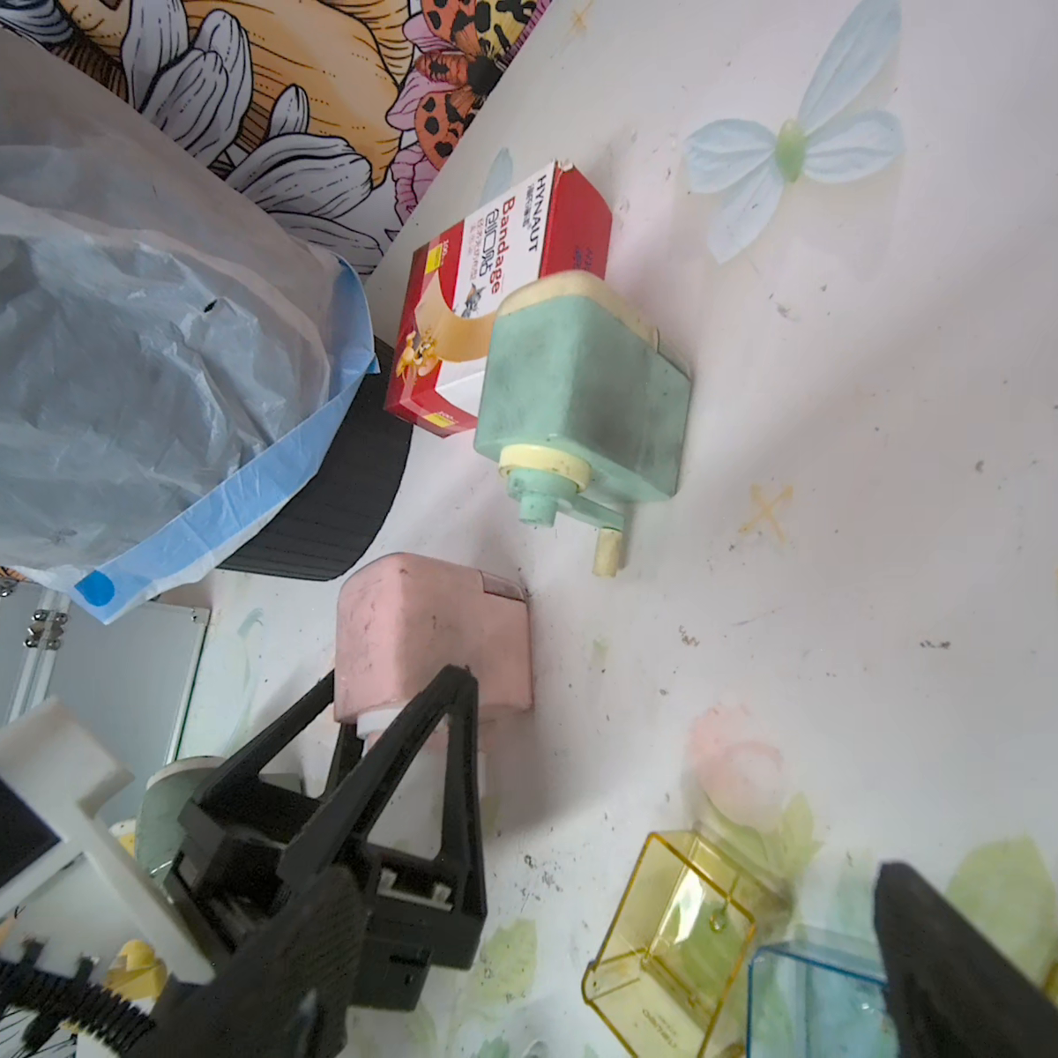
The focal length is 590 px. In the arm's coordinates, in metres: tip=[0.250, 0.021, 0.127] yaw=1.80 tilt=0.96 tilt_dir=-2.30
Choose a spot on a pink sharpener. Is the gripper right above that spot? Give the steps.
Pink sharpener: at (426, 614)
Where the gripper would land: (863, 813)
Gap right in the image: about -0.152 m
Gap up in the image: about 0.066 m
Image right, in the arm's axes = (cos(yaw), sin(yaw)) = (cos(1.80), sin(1.80)) = (-0.227, 0.974)
Image up, in the arm's axes = (-sin(yaw), cos(yaw)) = (-0.974, -0.227)
Move = gap right * image right + gap up * image up = -0.152 * (-0.227, 0.974) + 0.066 * (-0.974, -0.227) = (-0.030, -0.163) m
Target = tip + move = (0.250, 0.021) + (-0.030, -0.163) = (0.220, -0.142) m
Distance to move = sqrt((-0.030)^2 + (-0.163)^2) = 0.166 m
Lined up (within 0.02 m)? 0.166 >= 0.02, so no
